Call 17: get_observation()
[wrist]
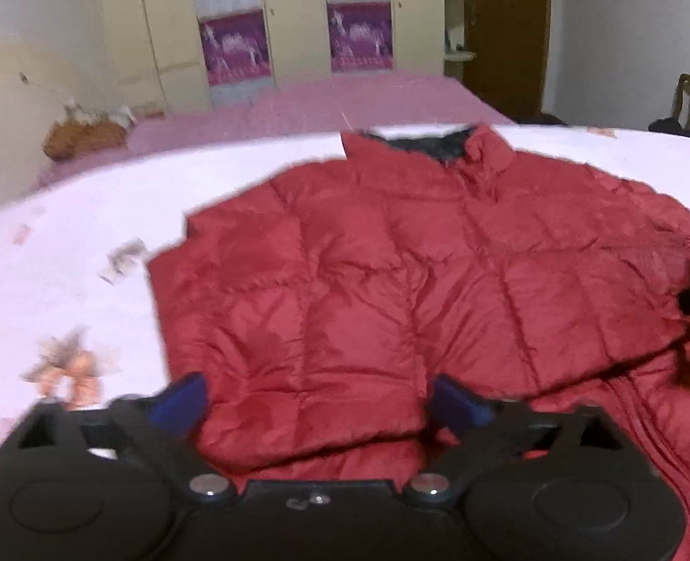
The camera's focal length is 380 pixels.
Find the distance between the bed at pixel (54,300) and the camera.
21.6 cm.
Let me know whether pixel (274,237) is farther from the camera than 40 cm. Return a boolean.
False
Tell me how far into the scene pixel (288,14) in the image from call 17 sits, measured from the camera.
164.5 cm.
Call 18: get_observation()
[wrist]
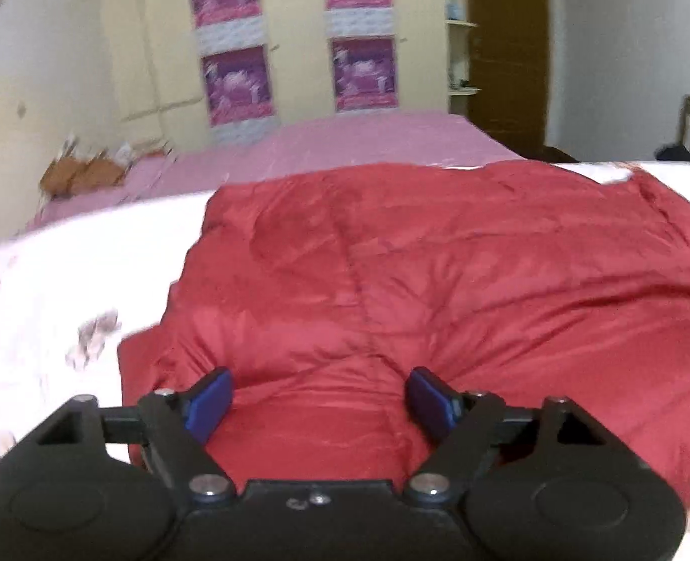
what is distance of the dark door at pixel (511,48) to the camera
218.5 cm.
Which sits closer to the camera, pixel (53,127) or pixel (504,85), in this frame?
Pixel (53,127).
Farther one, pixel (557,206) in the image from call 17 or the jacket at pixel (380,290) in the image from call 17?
Pixel (557,206) in the image from call 17.
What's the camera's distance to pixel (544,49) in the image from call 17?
225.5 cm.
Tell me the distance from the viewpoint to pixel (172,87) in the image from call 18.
169.7 cm.
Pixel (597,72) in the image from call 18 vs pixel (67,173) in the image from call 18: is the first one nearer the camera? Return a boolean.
False
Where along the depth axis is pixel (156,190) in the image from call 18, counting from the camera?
123.8 cm.
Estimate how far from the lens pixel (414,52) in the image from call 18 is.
182.2 cm.
